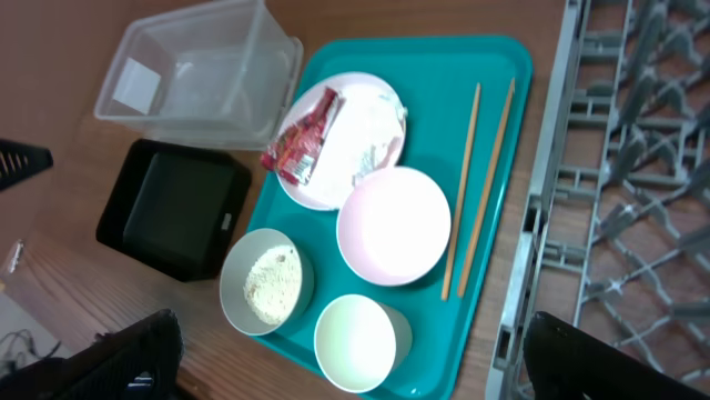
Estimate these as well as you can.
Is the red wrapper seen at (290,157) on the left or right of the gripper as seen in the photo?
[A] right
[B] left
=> B
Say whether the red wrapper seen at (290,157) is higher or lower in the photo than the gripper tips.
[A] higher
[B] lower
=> A
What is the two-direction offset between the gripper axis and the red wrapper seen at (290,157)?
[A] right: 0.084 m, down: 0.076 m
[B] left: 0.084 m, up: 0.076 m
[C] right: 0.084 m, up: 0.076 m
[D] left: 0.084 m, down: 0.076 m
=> D
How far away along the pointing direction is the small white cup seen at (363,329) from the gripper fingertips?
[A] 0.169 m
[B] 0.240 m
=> A
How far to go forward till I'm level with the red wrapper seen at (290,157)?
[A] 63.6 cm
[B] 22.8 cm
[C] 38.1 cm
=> C
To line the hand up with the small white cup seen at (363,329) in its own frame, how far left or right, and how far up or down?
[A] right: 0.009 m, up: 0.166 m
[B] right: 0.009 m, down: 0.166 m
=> B
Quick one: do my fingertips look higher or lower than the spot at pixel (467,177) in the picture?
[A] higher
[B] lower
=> B
